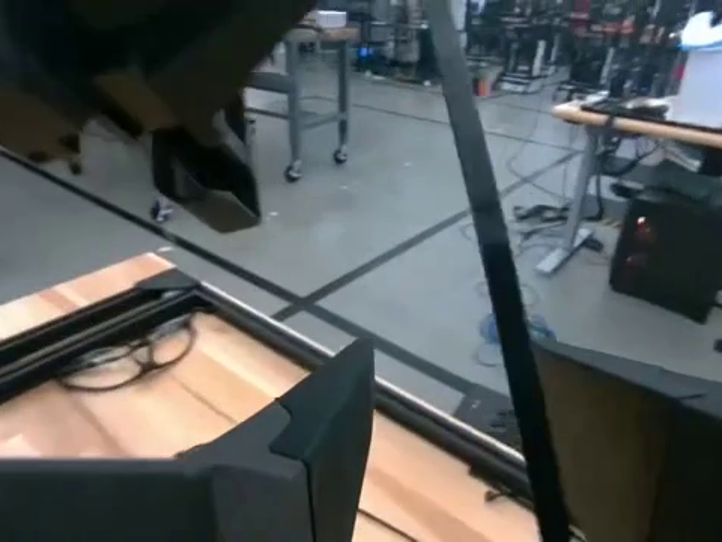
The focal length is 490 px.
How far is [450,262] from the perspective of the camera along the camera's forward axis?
2.565m

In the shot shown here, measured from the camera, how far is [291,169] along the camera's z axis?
3.558 m

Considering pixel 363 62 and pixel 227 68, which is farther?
pixel 363 62

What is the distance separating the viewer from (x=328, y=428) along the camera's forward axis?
2.61 inches

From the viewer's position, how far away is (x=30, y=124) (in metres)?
0.106

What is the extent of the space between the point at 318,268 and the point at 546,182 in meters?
2.162

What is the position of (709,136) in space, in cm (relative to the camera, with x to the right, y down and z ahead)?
(140.1, -54.3, 183.6)

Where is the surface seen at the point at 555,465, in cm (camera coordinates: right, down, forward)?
(3.6, 3.6, 8.6)

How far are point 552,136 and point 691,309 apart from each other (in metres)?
3.057

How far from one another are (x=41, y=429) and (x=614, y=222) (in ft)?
10.784

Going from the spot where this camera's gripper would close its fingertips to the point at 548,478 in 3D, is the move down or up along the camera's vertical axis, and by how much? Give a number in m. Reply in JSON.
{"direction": "down", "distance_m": 0.019}

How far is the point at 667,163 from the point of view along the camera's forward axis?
88.71 inches

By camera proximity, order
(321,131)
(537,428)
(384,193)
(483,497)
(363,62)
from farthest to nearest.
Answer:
(363,62)
(321,131)
(384,193)
(483,497)
(537,428)

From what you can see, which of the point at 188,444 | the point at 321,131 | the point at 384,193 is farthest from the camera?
the point at 321,131

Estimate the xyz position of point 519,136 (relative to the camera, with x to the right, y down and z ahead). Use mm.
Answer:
(1626, -1375, 4857)

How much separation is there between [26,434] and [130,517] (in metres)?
0.537

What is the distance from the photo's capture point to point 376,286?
2338 millimetres

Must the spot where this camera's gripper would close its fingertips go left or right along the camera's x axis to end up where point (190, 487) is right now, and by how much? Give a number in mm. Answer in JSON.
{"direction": "left", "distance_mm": 32}

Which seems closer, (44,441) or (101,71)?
(101,71)

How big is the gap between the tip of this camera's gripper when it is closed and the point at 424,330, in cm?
196.6

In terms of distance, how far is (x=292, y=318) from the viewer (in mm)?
2102

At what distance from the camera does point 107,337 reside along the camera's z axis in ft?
1.871

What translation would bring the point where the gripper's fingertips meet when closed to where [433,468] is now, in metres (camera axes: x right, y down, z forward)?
(0.047, 0.160, 0.327)

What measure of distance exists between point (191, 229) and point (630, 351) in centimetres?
233.0

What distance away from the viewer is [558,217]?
3.105 m

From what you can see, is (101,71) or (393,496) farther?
(393,496)

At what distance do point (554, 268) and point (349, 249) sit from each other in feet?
3.597
